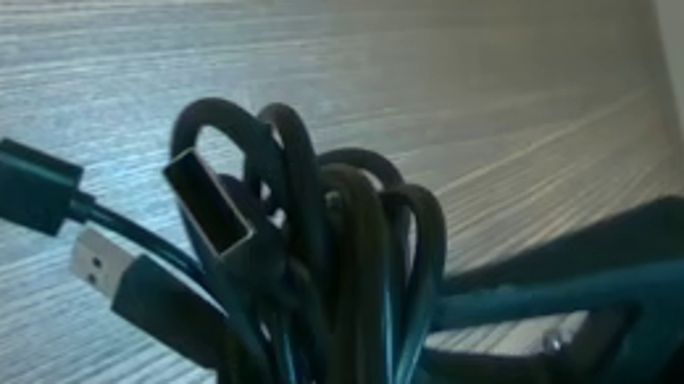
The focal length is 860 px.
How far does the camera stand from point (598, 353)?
172 millimetres

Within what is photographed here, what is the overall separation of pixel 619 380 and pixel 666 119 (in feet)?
2.382

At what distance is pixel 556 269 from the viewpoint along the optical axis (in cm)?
15.6

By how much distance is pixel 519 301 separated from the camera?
155mm

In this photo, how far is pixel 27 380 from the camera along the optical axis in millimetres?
284

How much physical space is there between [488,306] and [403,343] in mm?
65

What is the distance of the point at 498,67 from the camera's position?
0.569m

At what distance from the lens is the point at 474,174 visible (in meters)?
0.527

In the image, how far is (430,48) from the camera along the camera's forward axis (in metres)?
0.504

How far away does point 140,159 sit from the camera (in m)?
0.329

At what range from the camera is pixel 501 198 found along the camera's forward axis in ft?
1.806

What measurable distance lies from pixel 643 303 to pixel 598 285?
0.039 feet

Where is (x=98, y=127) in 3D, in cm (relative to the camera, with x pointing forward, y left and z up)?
(31.6, 8.9, 2.4)

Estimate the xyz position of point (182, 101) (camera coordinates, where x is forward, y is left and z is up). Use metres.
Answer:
(0.350, 0.065, 0.038)

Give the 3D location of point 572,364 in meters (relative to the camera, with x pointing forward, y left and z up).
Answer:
(0.178, -0.048, -0.036)
